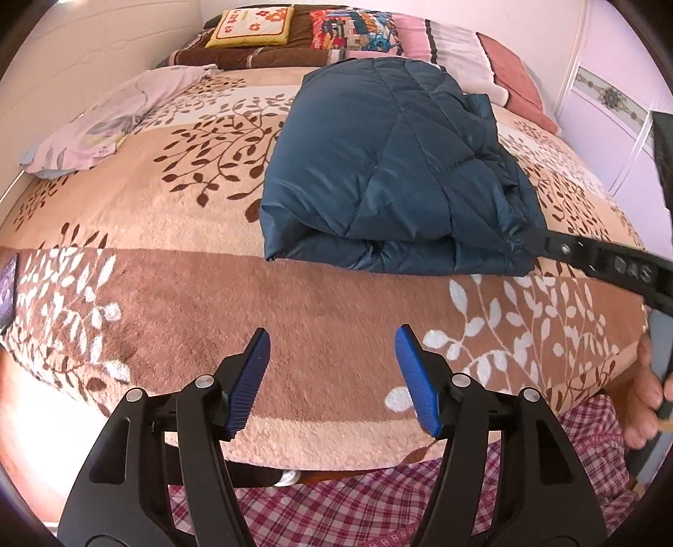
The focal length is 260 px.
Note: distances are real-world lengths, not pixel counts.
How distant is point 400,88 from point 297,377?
27.0cm

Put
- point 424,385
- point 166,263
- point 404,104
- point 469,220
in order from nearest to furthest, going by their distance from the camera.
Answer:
1. point 424,385
2. point 469,220
3. point 404,104
4. point 166,263

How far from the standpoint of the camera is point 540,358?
187mm

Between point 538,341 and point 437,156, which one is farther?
point 538,341

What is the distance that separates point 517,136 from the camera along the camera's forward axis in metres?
0.534

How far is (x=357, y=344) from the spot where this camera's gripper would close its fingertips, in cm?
6.7

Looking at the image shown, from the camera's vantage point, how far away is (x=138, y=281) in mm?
195

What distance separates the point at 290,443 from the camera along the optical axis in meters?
0.148

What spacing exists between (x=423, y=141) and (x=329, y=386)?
0.640 feet

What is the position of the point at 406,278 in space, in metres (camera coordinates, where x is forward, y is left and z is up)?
(0.223, -0.066, -0.008)

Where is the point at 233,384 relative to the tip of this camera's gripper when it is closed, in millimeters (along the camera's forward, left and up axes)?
(-56, 32, -3)

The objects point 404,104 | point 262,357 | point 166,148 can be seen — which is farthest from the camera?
point 166,148

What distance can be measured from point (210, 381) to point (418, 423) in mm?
159

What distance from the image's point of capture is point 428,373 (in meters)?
0.082

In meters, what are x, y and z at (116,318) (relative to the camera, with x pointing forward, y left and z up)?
(0.174, 0.202, -0.046)

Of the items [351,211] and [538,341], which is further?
[538,341]

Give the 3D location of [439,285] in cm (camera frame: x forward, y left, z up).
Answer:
(22.2, -9.9, -1.5)

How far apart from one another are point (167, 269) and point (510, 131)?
2.874ft

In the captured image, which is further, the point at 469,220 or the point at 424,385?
the point at 469,220

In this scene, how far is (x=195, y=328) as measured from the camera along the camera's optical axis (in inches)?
7.18

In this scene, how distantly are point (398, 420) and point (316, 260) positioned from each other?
5.46 inches

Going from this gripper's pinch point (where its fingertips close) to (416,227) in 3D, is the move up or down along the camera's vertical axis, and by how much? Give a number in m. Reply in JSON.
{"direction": "up", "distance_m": 0.062}

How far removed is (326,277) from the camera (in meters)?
0.218

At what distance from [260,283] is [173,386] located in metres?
0.114

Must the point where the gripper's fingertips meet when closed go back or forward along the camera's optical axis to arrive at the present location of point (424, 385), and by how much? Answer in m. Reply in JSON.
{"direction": "back", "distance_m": 0.051}

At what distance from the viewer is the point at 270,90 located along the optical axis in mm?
506

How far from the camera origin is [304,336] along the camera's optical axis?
0.190m
